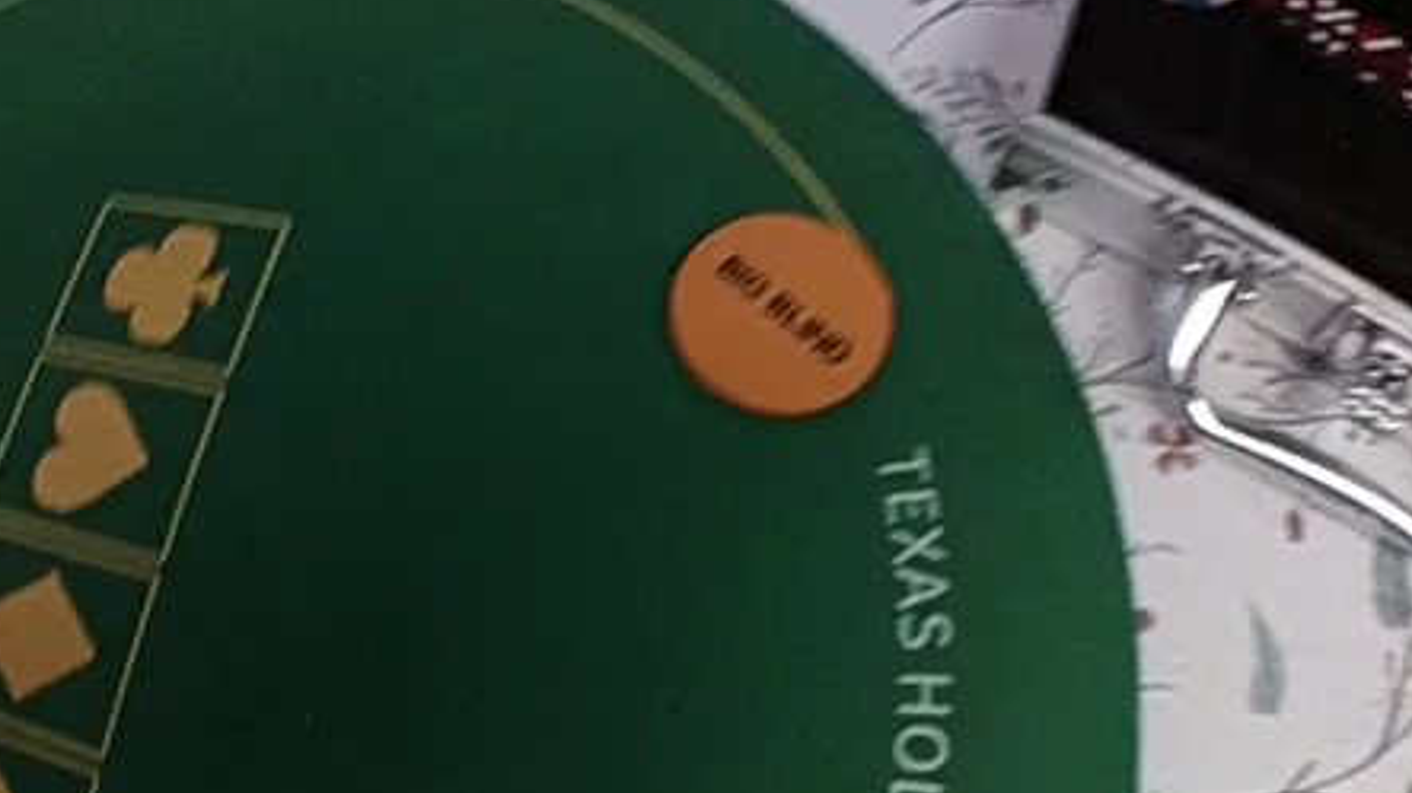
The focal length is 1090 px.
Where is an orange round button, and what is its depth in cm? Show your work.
Pixel: (782, 300)
Edge pixels: (670, 315), (894, 315)
Span in pixels = 894 - 670 = 224 px
Actual span ≈ 4.9 cm
Distance = focal length · actual span / span in pixels = 1090 · 4.9 / 224 = 23.8 cm
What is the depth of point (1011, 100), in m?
0.252
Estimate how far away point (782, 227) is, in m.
0.238
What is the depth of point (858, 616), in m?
0.213
